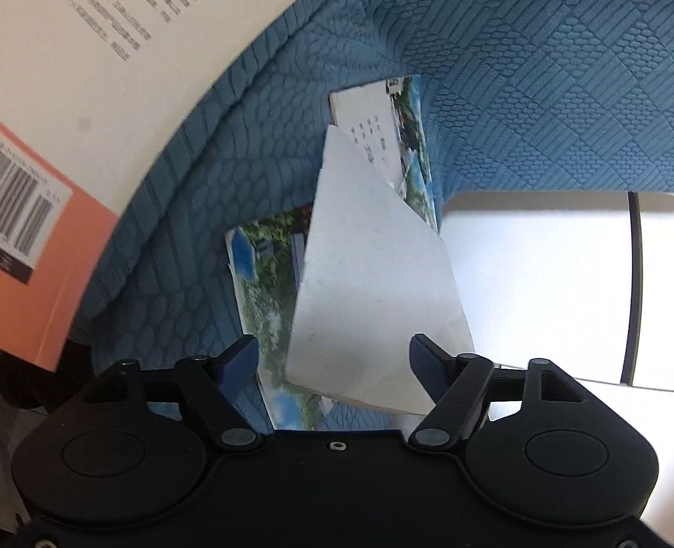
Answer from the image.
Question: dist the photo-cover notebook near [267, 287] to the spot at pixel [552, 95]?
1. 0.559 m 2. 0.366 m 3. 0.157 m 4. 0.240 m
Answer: 2

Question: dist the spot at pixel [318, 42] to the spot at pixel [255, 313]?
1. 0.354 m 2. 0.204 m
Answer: 2

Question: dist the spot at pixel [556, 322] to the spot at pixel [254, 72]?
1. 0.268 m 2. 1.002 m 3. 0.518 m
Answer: 3

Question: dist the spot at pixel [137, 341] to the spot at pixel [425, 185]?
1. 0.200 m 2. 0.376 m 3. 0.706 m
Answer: 2

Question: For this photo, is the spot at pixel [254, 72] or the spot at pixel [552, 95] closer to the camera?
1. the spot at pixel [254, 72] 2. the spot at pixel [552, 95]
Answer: 1

